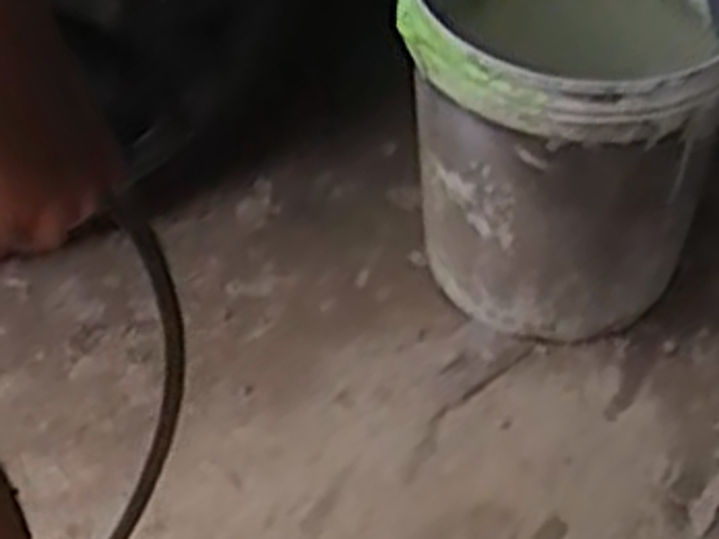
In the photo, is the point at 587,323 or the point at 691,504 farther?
the point at 587,323

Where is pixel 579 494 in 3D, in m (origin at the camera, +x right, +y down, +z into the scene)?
(0.210, 0.214, 1.277)

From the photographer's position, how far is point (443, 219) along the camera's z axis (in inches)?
54.10

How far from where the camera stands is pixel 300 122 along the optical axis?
144.4cm

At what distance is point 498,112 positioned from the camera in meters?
1.17

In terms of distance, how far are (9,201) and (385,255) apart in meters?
0.92

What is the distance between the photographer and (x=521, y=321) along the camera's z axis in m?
1.41

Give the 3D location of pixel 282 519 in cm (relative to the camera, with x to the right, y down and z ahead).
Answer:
(-7.3, 23.8, 128.2)

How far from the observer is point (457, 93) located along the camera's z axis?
118.9 centimetres

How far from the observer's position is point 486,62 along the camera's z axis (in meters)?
1.15

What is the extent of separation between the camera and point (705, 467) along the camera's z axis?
51.61 inches

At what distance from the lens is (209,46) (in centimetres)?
144.8

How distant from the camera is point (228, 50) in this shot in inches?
56.81

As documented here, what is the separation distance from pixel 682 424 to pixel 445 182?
34.2 cm

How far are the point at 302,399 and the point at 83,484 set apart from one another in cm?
23.1

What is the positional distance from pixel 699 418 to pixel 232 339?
0.49m

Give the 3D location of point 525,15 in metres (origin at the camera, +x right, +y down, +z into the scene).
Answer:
(0.173, -0.261, 1.435)

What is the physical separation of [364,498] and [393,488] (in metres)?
0.03

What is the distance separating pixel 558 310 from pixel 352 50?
337 mm
